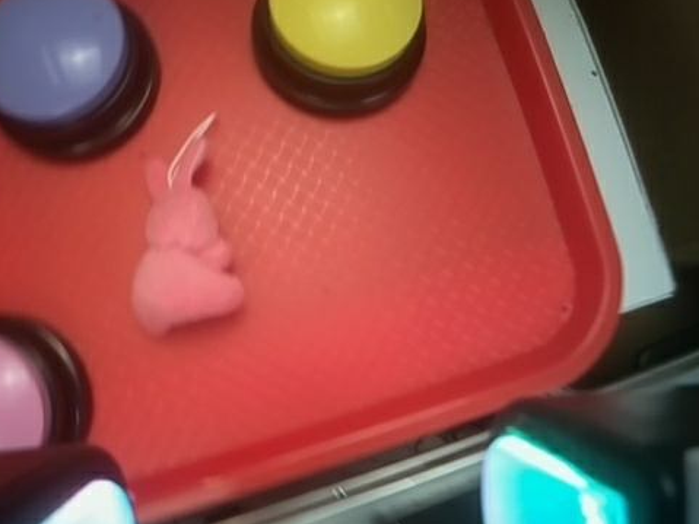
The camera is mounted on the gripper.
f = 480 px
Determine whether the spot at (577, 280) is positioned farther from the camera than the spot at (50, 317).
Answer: yes
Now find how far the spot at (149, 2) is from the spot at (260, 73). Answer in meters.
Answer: 0.071
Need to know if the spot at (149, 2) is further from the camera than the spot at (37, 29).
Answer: yes
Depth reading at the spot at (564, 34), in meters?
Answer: 0.276
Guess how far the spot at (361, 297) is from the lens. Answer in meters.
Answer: 0.238
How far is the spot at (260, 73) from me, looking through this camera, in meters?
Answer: 0.247
